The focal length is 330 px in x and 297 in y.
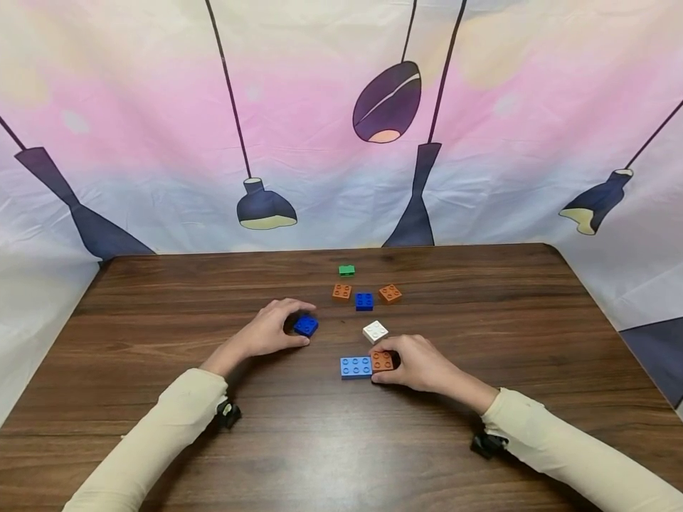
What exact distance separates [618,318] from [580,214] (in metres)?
0.214

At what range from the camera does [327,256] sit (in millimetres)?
748

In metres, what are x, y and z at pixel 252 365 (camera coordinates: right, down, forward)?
(-0.149, 0.204, 0.560)

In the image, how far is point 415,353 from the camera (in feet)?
1.538

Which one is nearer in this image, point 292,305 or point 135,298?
point 292,305

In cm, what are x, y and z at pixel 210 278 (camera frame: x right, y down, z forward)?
(-27.5, 5.2, 69.4)

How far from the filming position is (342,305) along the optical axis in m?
0.645

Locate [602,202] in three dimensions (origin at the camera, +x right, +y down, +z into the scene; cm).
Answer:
(45.3, -10.4, 59.4)

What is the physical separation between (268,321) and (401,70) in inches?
17.13

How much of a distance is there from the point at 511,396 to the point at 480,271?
33.2cm

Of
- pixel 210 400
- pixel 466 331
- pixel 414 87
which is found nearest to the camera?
pixel 210 400

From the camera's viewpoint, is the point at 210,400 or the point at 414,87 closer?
the point at 210,400

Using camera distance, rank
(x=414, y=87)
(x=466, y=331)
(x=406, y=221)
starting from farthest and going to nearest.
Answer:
1. (x=406, y=221)
2. (x=466, y=331)
3. (x=414, y=87)

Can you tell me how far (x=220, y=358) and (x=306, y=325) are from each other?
0.163 m

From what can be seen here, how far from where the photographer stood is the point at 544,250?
2.452 feet

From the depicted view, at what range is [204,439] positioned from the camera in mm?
474

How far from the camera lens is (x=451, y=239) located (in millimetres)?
738

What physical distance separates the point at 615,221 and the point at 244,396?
677 mm

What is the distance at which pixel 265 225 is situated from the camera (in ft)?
2.173

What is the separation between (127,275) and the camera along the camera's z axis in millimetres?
689

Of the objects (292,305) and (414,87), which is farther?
(292,305)

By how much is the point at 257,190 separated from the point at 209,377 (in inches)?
13.39

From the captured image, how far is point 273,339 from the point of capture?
514 millimetres
